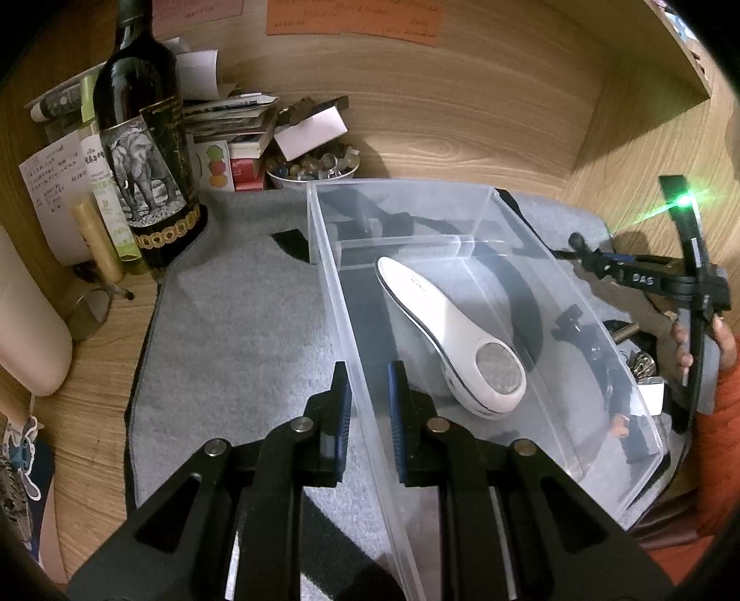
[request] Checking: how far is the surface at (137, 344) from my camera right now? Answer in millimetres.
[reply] 176 millimetres.
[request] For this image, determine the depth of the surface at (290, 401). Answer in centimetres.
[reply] It's roughly 16.2 centimetres from the lens.
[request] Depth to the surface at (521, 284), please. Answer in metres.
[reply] 0.204 metres, roughly.
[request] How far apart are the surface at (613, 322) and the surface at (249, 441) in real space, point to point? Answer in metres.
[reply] 0.371 metres or so.
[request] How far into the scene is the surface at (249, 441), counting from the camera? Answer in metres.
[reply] Its depth is about 0.141 metres.
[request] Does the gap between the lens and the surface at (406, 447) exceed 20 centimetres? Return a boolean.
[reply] False
